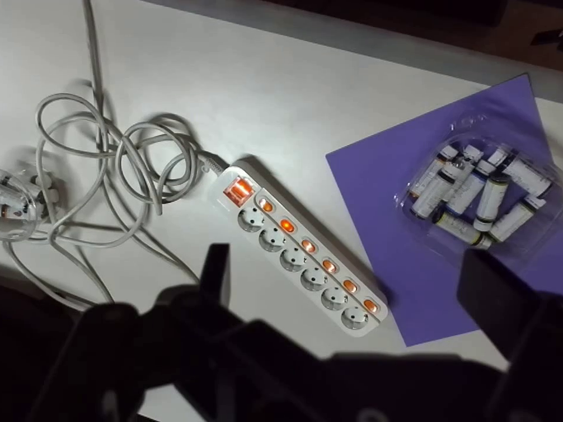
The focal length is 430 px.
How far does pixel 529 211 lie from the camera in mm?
551

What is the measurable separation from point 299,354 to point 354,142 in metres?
0.523

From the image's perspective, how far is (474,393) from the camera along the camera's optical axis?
0.087m

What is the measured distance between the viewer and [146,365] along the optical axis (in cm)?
11.2

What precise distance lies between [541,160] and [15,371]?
2.671 feet

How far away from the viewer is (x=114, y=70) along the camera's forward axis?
2.013ft

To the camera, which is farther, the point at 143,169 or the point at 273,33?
the point at 143,169

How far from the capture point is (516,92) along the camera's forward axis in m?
0.532

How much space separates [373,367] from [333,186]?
0.526 metres

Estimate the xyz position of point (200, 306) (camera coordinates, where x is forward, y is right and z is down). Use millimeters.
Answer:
(113, -21, 25)

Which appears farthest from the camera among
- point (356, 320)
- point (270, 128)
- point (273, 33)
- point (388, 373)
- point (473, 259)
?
point (356, 320)

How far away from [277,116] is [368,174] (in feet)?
0.489

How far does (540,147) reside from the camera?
546 mm

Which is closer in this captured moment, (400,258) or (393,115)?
(393,115)

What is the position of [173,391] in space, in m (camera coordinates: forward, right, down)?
(0.799, -0.202, 0.338)

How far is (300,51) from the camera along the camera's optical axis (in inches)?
22.10

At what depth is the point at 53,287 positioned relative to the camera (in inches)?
30.10

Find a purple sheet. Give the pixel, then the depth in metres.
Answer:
(376, 234), 0.625 metres
